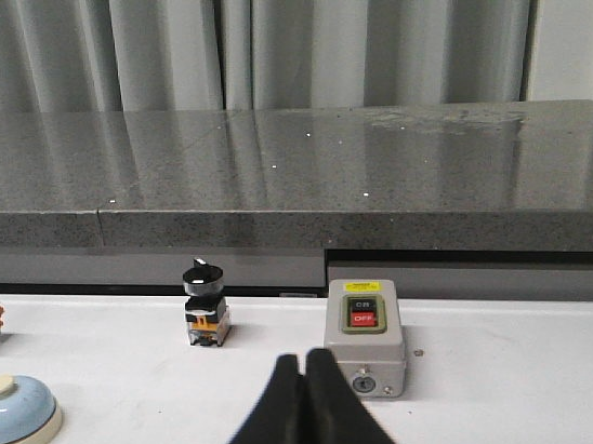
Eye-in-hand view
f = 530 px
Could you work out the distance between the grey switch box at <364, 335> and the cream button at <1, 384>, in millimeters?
approximately 251 mm
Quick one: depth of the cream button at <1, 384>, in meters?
approximately 0.363 m
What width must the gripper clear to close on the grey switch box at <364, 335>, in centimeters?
approximately 5.6 cm
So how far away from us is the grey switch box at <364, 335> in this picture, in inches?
approximately 15.3 in
